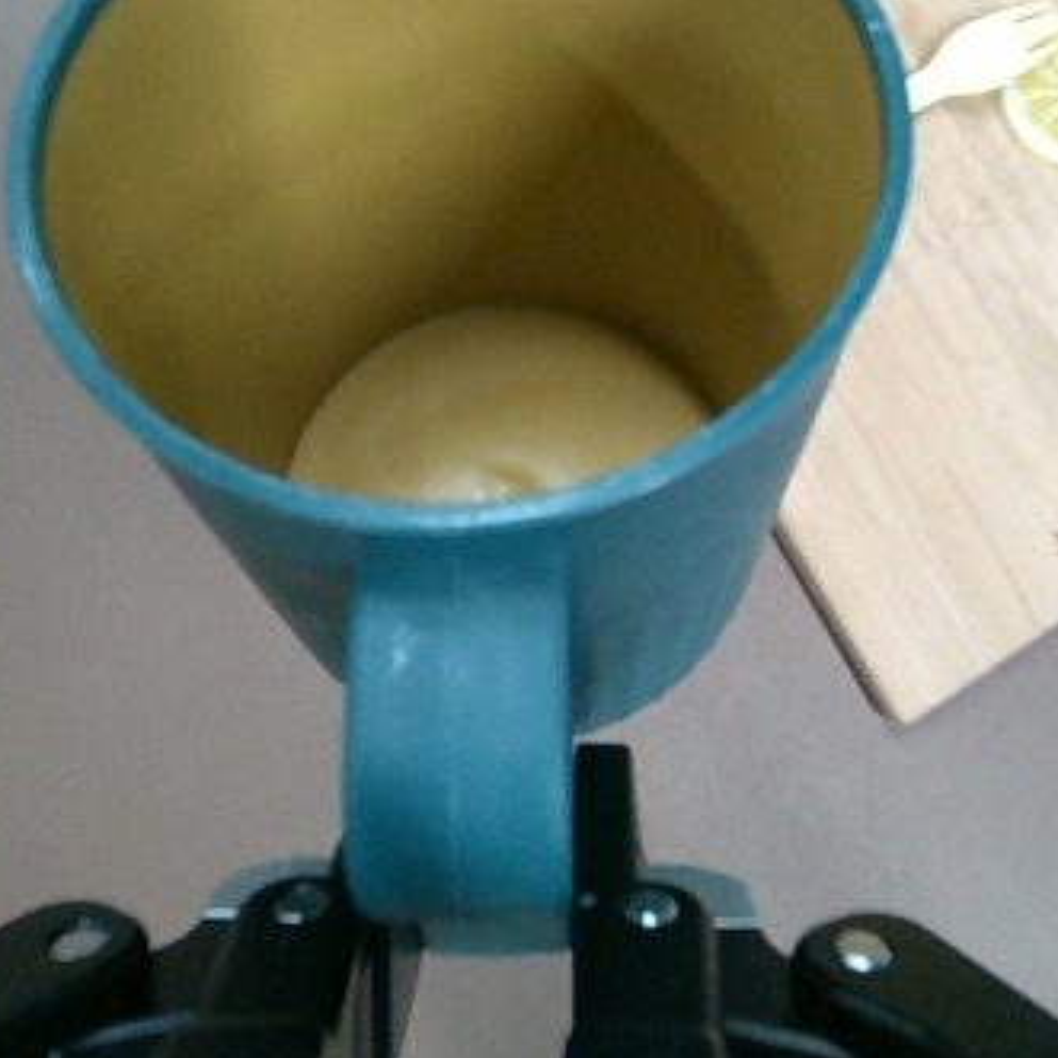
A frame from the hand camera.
**Suppose the image is mirrored top-to-bottom; is the handle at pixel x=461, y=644 then positioned higher in it than the teal cup?**
Yes.

**After applying np.flipud to the image, which would appear lower, the handle or the teal cup?**
The teal cup.

**At a constant speed, which of the handle or the teal cup would the camera reach later if heading straight for it?**
The teal cup.

**If the camera fired its flash, would the teal cup catch more of that light than the handle?**
No.

